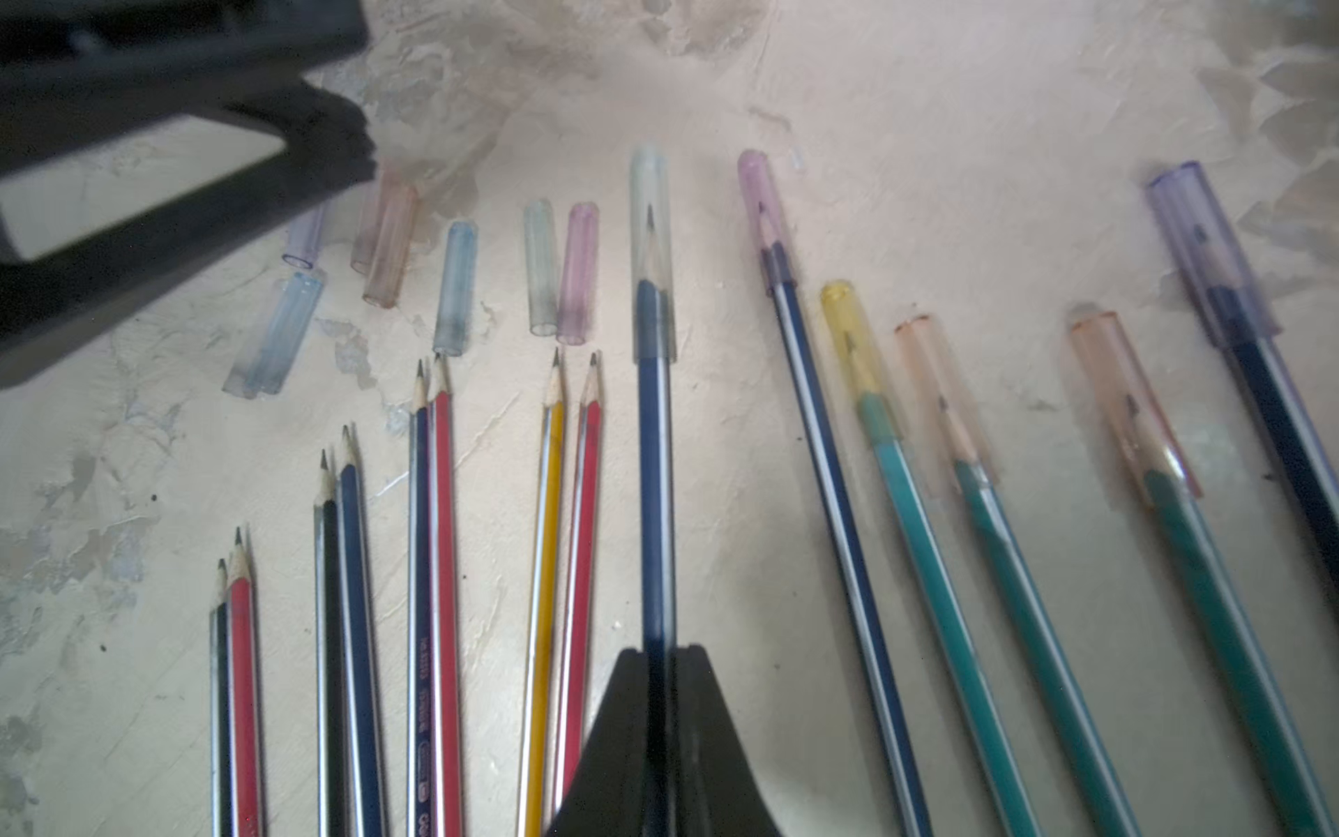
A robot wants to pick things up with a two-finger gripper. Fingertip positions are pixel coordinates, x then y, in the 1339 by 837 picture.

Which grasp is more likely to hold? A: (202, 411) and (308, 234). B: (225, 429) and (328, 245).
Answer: B

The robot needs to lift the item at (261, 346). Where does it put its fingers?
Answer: [[245, 414], [317, 265]]

